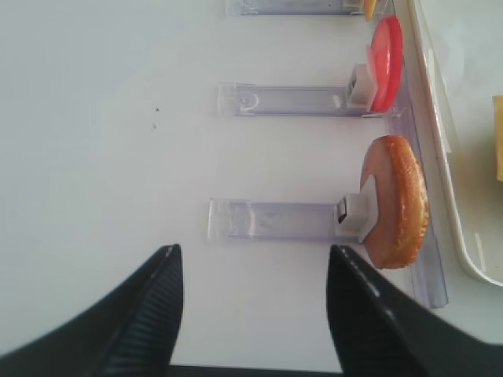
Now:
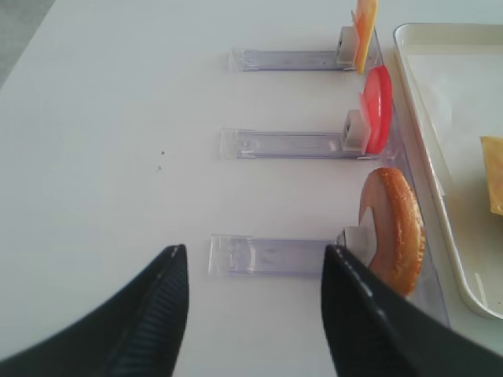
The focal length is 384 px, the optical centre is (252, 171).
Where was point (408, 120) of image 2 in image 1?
[417, 73]
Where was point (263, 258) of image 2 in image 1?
[263, 222]
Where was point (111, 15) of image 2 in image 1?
out of view
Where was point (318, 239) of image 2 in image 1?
[319, 203]
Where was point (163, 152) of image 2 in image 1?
[157, 110]
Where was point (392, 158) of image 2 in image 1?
[398, 115]
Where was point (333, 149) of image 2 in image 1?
[337, 106]
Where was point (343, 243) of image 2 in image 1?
[344, 211]
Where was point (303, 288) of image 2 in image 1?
[302, 252]
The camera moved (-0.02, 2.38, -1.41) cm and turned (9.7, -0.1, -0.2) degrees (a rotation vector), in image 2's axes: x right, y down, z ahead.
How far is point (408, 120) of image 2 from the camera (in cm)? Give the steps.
Match in image 1: (417, 73)
Lens distortion: small
Corrected for the turn = (417, 73) rotated by (-9.7, 0.1, 0.2) degrees = (413, 141)
Parallax in y = 141 - 120 = 21 px
Pixels from centre = 141 - 171 = -30 px
Depth = (focal length * move down - pixels from centre * move ahead) / parallax = (384 * 2.38 - (-30) * (-1.41)) / 21 = (913.92 - 42.3) / 21 = 871.62 / 21 = 41.5 cm
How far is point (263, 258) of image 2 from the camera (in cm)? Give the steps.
Match in image 1: (263, 222)
Lens distortion: small
Corrected for the turn = (263, 222) rotated by (-9.7, 0.1, 0.2) degrees = (264, 290)
Parallax in y = 290 - 258 = 32 px
Pixels from centre = 290 - 171 = 119 px
Depth = (focal length * move down - pixels from centre * move ahead) / parallax = (384 * 2.38 - 119 * (-1.41)) / 32 = (913.92 - (-167.79)) / 32 = 1081.71 / 32 = 33.8 cm
